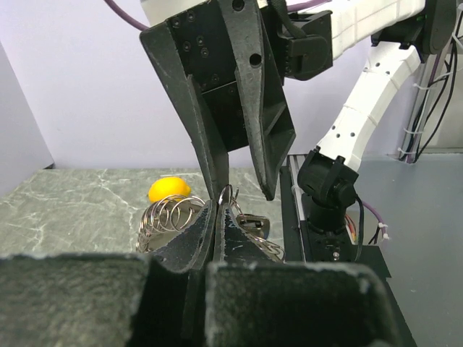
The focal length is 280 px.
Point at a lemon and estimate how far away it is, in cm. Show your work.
Position in the image: (164, 187)
Edge pixels: (148, 191), (186, 185)
Size in pixels = √((186 − 148)² + (191 − 185)²) = 38 px
True size ≈ 8.5 cm
Distance = focal length × true size ÷ size in pixels = 280 × 8.5 ÷ 38 = 62.6 cm
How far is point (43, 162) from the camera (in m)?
0.84
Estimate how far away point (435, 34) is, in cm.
38.3
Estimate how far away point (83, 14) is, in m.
0.65
